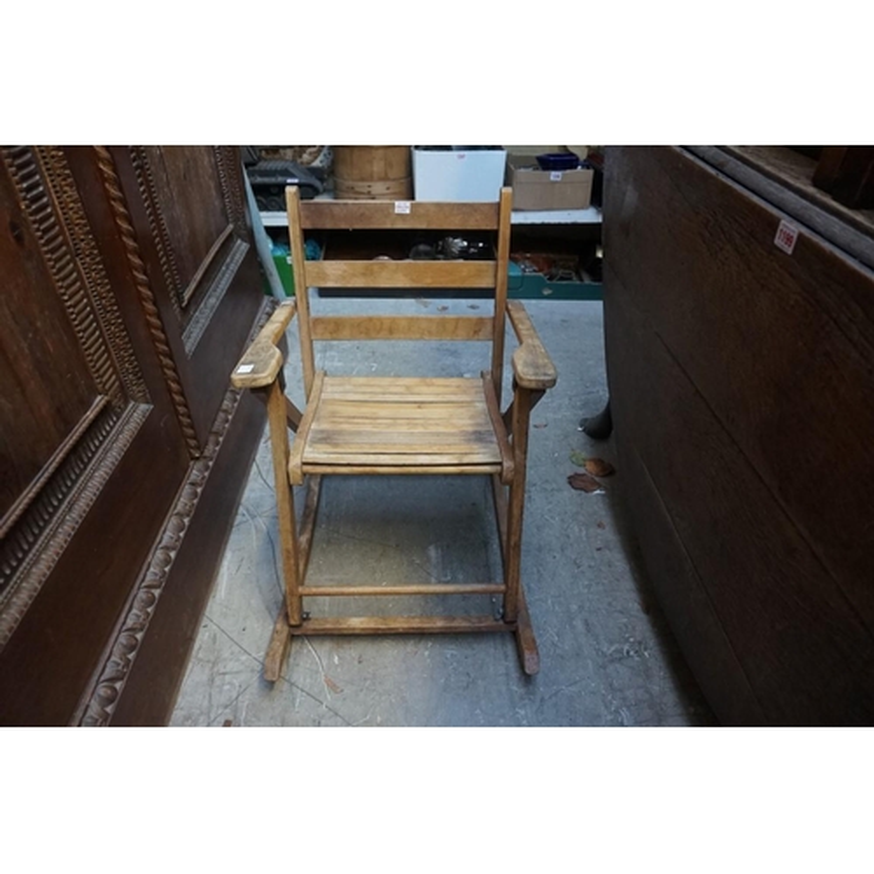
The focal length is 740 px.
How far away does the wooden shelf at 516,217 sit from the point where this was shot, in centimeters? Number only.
274.3

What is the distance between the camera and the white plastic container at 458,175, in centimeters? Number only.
260.6

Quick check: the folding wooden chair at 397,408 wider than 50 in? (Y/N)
N

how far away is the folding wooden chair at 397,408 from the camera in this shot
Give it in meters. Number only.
1.462

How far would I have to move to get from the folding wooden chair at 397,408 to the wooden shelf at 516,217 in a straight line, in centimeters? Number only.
153.4

